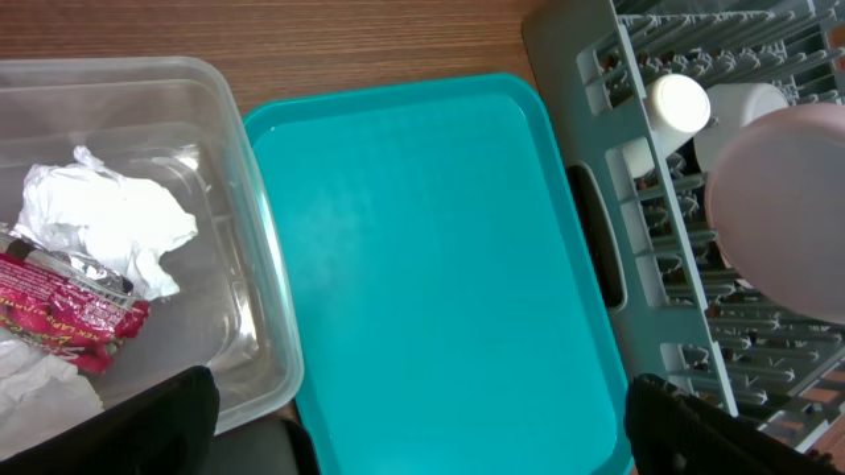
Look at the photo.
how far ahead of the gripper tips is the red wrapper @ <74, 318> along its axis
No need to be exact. 12 cm
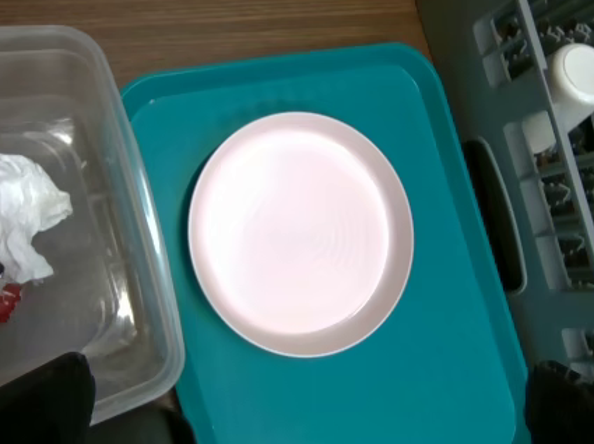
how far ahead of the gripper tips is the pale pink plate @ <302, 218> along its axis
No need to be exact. 25 cm
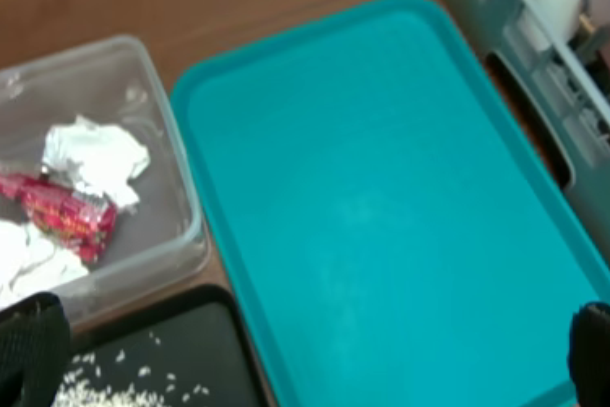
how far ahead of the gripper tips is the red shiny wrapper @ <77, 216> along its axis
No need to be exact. 29 cm
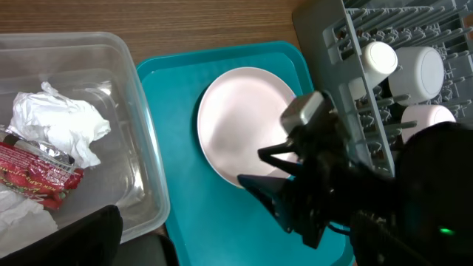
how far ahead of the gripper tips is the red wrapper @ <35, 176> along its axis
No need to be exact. 12 cm
